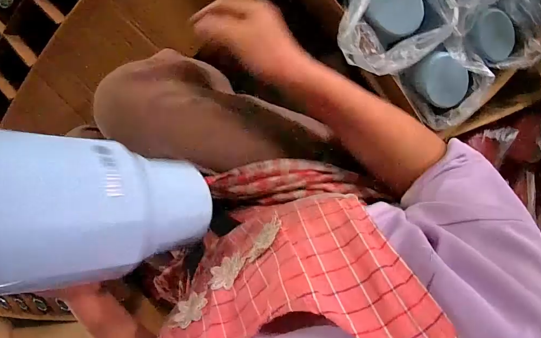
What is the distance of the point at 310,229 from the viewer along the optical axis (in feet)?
0.849

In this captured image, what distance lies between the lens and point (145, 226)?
25.1cm

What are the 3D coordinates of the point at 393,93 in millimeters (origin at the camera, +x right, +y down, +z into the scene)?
(204, -120, 516)

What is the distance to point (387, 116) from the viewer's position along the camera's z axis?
0.309 m

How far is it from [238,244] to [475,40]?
48.4cm

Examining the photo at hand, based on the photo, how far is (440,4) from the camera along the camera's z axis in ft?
1.429

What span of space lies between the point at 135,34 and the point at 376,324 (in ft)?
1.750

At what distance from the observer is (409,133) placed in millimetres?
313

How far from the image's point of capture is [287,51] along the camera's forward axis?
30.6 centimetres

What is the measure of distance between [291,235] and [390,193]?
169 mm

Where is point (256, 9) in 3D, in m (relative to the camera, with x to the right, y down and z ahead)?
(-0.011, -0.155, 0.303)

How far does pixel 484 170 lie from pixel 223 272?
0.862 ft

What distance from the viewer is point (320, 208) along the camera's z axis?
0.275 metres

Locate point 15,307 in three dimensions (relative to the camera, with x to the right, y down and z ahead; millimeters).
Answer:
(-796, 477, 783)

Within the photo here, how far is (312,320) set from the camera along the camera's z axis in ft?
0.695

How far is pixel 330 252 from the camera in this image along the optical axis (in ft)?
0.778
